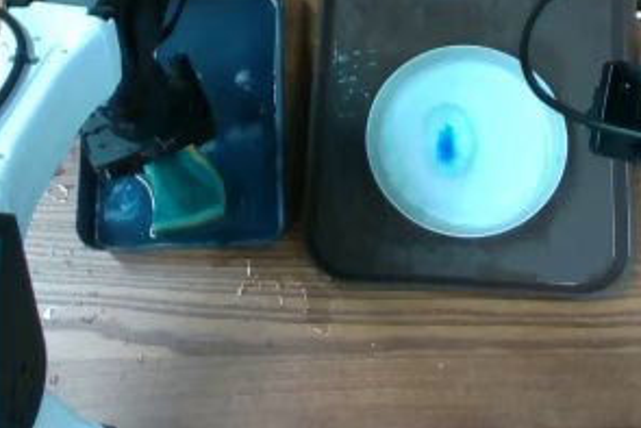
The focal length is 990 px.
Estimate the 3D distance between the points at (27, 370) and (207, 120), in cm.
32.3
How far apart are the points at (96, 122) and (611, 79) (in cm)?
39.4
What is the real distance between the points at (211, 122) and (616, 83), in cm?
30.9
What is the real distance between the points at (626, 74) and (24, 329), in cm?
42.7
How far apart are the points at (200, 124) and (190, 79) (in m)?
0.041
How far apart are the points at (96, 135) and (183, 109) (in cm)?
7.0
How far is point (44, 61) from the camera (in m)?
0.551
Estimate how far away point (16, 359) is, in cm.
46.6
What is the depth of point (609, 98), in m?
0.685
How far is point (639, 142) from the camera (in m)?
0.690
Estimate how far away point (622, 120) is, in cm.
68.7
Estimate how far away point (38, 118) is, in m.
0.519
